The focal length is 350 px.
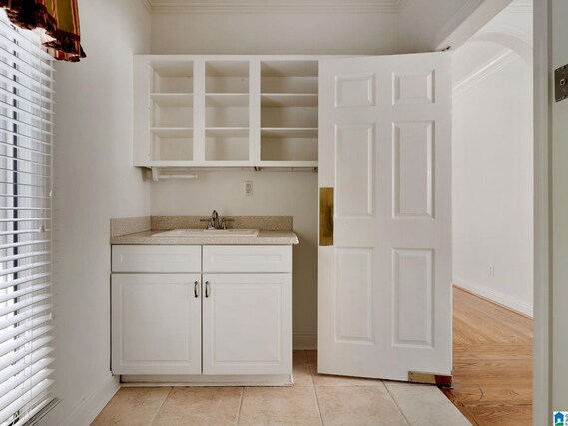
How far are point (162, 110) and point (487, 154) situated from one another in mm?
3959

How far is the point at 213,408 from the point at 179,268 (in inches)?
32.4

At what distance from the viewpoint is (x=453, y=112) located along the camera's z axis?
18.4 ft

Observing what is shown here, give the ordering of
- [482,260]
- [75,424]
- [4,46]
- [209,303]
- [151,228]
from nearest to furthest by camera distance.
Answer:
[4,46] → [75,424] → [209,303] → [151,228] → [482,260]

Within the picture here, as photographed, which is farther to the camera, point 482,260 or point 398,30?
point 482,260

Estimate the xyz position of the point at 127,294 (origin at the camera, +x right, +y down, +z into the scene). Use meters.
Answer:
(-0.97, 0.51, 2.13)

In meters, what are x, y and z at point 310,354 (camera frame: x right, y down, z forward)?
(0.21, 1.11, 2.75)

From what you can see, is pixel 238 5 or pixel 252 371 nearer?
pixel 252 371

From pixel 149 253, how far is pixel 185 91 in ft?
4.62

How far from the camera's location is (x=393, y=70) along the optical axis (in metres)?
2.29

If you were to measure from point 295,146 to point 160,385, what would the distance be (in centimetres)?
197

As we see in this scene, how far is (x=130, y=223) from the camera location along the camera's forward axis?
2.38 metres

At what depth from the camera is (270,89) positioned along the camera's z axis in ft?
9.17

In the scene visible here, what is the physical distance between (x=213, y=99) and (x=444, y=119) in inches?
63.1

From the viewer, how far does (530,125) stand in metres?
3.82

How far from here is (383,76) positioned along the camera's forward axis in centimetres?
229

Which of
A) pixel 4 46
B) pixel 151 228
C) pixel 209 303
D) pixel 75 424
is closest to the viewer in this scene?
pixel 4 46

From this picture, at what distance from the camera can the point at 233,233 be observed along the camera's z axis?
8.39ft

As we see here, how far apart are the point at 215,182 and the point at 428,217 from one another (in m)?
1.61

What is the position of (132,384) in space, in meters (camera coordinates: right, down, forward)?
(-0.97, 1.10, 2.20)

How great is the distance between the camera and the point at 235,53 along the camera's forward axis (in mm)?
2823

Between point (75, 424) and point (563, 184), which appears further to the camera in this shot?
point (75, 424)

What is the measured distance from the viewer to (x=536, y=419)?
1.46 m
